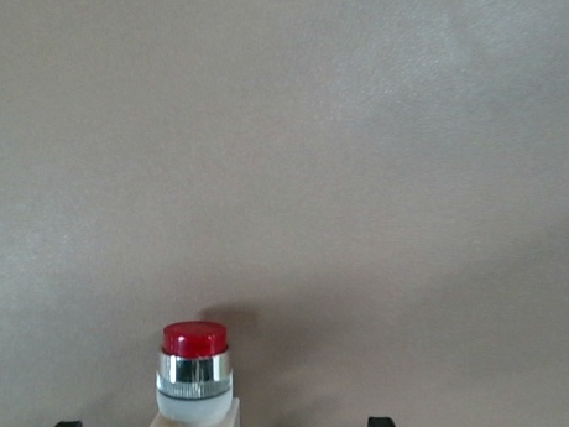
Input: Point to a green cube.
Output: I don't see the green cube anywhere in the frame.
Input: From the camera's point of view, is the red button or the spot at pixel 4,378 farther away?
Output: the spot at pixel 4,378
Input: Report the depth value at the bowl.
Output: I can't spot any bowl.
